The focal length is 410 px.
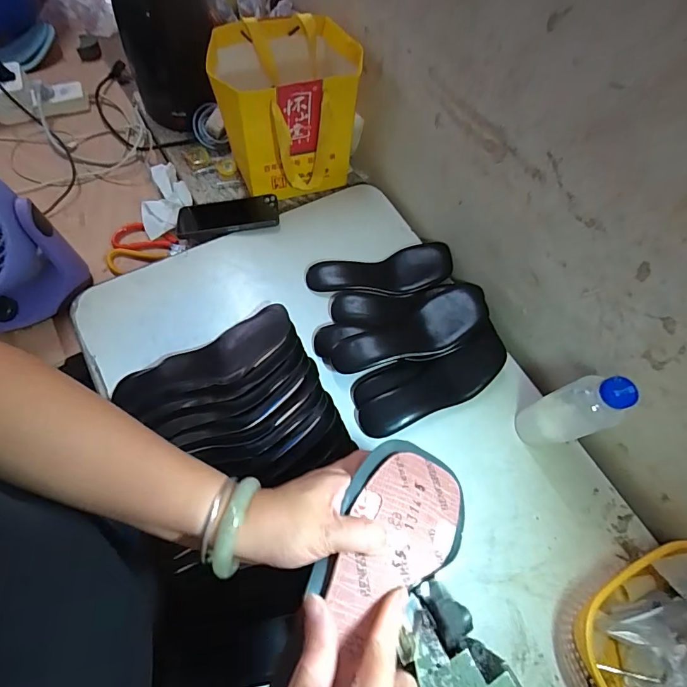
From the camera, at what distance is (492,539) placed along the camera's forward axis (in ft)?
1.625

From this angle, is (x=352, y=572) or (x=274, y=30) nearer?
(x=352, y=572)

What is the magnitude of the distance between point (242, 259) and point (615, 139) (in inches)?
18.93

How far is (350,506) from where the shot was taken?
12.44 inches

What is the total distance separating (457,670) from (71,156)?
3.043 feet

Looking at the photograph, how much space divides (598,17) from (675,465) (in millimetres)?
454

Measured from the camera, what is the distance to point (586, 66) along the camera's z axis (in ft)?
1.193

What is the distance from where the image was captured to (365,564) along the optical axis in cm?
29.6

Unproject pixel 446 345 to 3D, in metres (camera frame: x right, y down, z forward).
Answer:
(0.137, 0.003, 0.549)

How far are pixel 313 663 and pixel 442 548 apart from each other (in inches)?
4.92

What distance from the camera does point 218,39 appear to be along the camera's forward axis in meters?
0.584

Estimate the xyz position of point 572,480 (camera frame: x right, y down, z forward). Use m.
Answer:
(0.294, 0.177, 0.529)

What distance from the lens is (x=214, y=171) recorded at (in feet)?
2.355

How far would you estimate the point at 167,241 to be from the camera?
689 mm

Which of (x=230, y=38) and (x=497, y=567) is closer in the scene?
(x=497, y=567)

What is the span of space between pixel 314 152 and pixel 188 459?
20.88 inches

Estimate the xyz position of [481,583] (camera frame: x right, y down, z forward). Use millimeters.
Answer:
(159, 276, 473)

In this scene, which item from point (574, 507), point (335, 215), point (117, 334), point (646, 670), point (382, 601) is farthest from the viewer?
point (335, 215)

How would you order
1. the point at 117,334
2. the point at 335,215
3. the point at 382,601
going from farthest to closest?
the point at 335,215, the point at 117,334, the point at 382,601

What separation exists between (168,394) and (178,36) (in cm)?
51.3

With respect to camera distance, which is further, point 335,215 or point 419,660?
point 335,215

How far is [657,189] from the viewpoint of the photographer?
361 millimetres

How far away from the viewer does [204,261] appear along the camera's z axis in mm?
631
